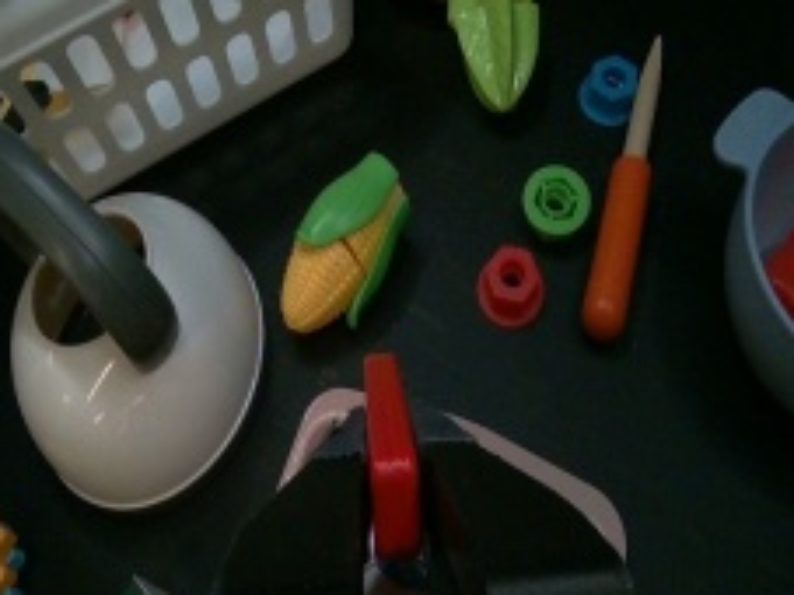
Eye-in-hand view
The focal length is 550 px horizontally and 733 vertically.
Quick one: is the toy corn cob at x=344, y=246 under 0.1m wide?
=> Yes.
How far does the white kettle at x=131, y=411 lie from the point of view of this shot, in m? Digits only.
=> 0.232
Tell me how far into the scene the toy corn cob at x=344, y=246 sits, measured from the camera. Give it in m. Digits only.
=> 0.264
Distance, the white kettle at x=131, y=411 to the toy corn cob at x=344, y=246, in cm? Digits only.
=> 11.1
